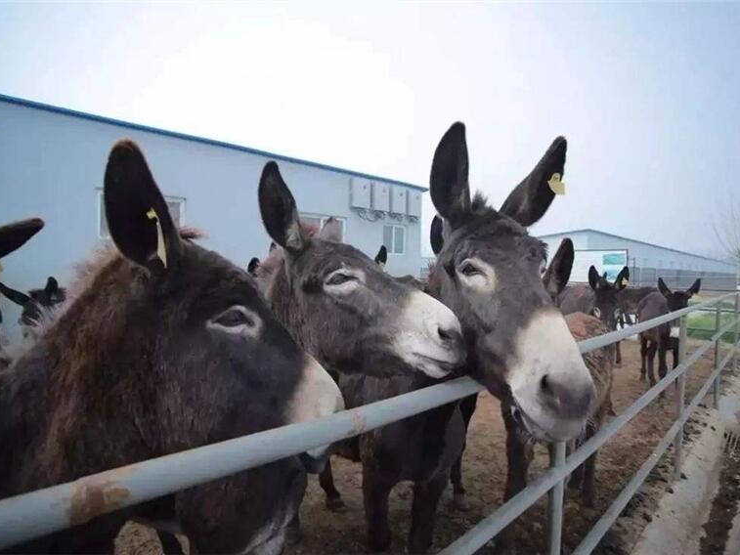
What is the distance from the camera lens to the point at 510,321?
169cm

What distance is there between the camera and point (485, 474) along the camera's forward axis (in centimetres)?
400

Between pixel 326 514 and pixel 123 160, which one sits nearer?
pixel 123 160

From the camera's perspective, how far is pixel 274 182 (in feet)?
6.42

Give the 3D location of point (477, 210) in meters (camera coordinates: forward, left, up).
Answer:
(2.19, -0.51, 0.32)

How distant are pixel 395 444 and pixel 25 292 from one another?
1.72 meters

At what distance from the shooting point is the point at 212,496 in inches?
58.4

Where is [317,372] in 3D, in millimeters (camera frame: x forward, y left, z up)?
(1313, 151, -272)

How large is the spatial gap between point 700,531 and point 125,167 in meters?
4.31

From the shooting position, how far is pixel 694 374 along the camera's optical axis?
7129mm

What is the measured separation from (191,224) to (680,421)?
3.97 meters

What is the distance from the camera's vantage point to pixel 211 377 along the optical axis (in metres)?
1.27

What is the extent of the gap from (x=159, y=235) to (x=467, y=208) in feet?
4.66

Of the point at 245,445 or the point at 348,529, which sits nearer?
the point at 245,445

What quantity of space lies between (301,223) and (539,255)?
3.49 ft

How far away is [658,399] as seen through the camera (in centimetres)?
624

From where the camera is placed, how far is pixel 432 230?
2.84m

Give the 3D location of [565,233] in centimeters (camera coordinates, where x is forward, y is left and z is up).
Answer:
(367, -155, 35)

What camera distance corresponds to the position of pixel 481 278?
187cm

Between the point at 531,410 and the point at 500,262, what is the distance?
0.59 m

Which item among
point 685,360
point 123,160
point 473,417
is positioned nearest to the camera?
point 123,160

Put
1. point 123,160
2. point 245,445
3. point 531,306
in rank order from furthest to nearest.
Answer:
point 531,306
point 123,160
point 245,445

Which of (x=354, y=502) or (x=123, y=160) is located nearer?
(x=123, y=160)
